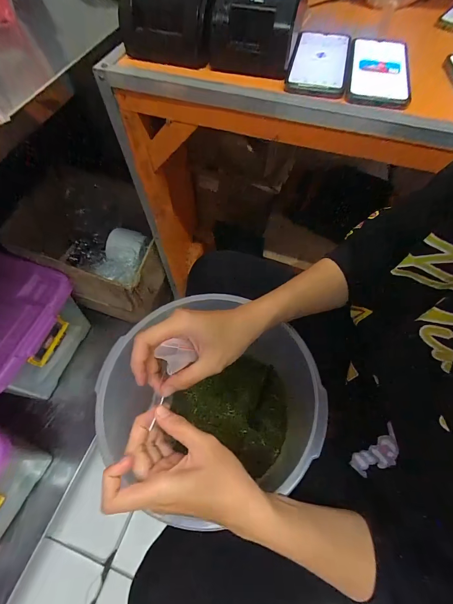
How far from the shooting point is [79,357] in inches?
38.83

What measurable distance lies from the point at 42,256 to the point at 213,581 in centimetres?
80.8

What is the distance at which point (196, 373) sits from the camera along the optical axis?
0.905 feet

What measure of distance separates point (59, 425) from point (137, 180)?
0.774 metres

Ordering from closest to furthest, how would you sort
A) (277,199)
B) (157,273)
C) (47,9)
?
(277,199), (157,273), (47,9)

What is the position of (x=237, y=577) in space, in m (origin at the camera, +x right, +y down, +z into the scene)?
(0.013, 0.337, 0.357)

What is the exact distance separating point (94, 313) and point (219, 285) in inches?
17.77

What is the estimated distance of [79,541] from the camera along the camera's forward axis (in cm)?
84.8

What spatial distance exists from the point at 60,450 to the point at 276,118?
1014 millimetres

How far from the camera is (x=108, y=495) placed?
0.222 metres

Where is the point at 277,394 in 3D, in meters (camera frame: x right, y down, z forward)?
(0.086, 0.155, 0.491)

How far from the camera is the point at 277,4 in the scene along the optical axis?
1.269 ft

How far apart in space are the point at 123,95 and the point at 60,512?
3.537 ft

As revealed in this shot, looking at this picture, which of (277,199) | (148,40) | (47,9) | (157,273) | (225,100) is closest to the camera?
(225,100)

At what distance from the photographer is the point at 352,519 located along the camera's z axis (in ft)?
0.962

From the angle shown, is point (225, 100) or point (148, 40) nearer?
point (225, 100)

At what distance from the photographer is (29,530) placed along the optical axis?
79.5 centimetres

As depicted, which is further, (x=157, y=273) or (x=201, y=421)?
(x=157, y=273)

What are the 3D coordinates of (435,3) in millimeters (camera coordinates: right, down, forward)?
(379, -542, 530)

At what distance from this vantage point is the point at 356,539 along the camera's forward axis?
275mm

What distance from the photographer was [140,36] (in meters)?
0.455

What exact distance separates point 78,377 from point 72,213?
54.3cm

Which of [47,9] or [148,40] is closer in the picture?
[148,40]
